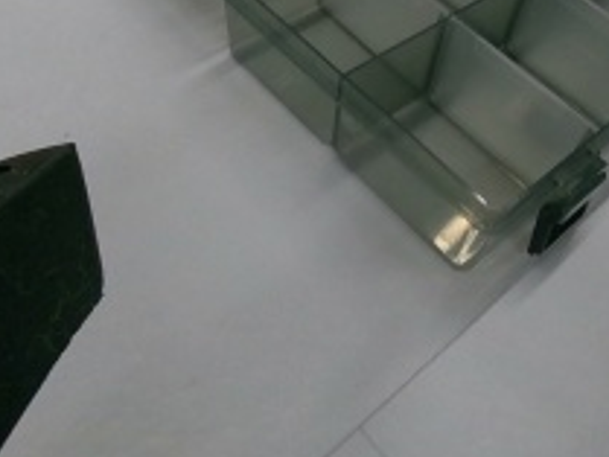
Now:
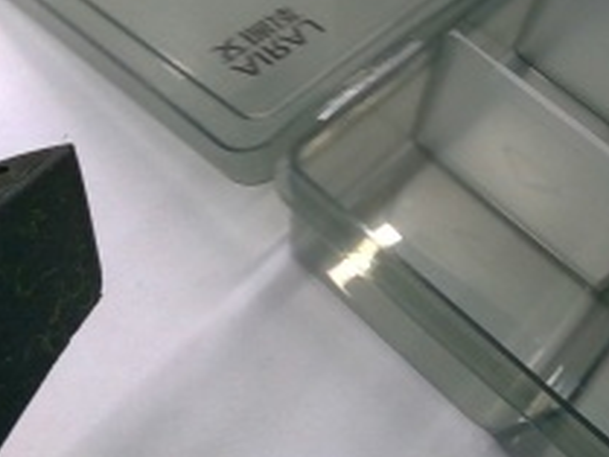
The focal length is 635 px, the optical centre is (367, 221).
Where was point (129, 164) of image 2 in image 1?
out of view
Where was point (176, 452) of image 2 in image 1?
[147, 136]
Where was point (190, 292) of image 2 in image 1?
[168, 65]
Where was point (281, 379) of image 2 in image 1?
[214, 112]
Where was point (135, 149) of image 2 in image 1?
out of view
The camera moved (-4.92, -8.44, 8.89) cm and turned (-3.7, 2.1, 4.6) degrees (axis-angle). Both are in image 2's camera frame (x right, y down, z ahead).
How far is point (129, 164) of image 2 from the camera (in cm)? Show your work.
Same point in image 1: out of view, so can't triangulate
Estimated depth ≈ 15.8 cm
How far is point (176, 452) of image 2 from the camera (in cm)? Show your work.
Same point in image 1: (147, 136)
Lens distortion: small
With the camera's turn undone = (147, 136) rotated by (3.7, -2.1, -4.6) degrees = (110, 112)
Parallax in y = 112 - 452 = -340 px
Pixels from centre = 112 - 221 = -109 px
Depth = (focal length · move down - pixels from centre · move ahead) / parallax = (635 · (-8.44) - (-109) · 8.89) / (-340) = (-5359.4 - (-969.01)) / (-340) = -4390.39 / (-340) = 12.9 cm
